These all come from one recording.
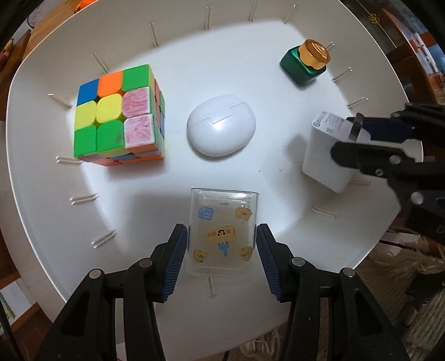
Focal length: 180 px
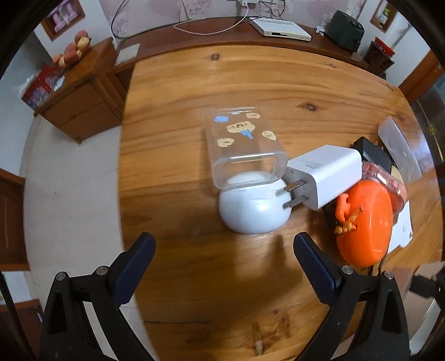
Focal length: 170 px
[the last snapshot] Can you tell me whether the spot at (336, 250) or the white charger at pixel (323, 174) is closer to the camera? white charger at pixel (323, 174)
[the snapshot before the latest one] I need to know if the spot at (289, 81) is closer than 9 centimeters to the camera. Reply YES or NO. NO.
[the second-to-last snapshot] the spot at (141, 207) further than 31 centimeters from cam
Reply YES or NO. NO.
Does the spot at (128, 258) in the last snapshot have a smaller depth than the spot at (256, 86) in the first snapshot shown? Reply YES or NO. YES.
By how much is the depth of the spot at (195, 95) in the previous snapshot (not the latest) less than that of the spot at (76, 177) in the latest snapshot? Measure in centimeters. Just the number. 65.7
